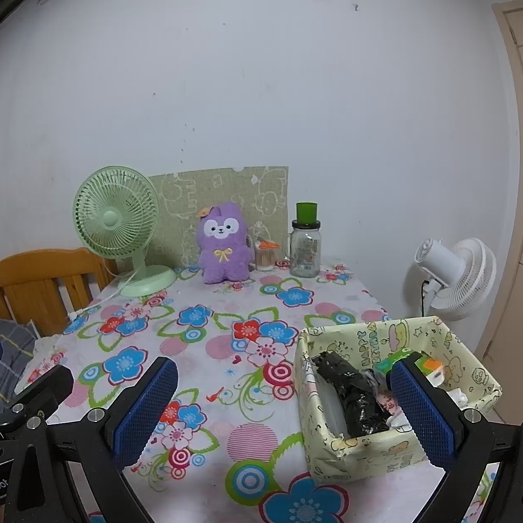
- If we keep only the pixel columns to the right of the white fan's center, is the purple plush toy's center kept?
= no
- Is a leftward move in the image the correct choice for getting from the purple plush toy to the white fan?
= no
